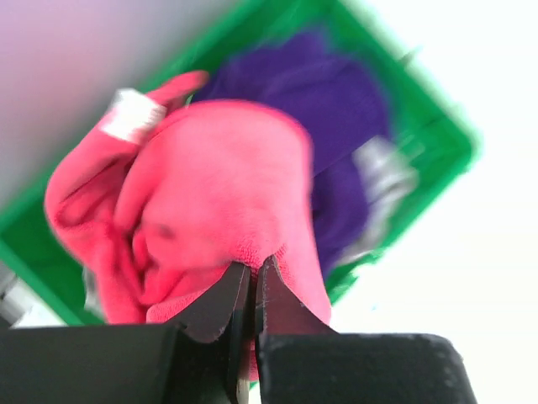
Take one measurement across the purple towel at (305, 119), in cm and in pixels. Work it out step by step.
Physical size ≈ 15.3 cm
Opposite edges: (253, 49), (368, 203)
Size in the image = √((368 - 253)² + (203 - 49)²) = 192 px
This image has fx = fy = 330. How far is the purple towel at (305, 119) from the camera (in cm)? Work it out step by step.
Depth = focal length × physical size / size in the image = 330 × 15.3 / 192 = 26.3 cm
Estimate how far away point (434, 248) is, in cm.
34.7
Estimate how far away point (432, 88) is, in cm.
29.0
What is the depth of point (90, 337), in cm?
3.3
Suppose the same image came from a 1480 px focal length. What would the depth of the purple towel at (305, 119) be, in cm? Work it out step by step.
Depth = focal length × physical size / size in the image = 1480 × 15.3 / 192 = 117.9 cm
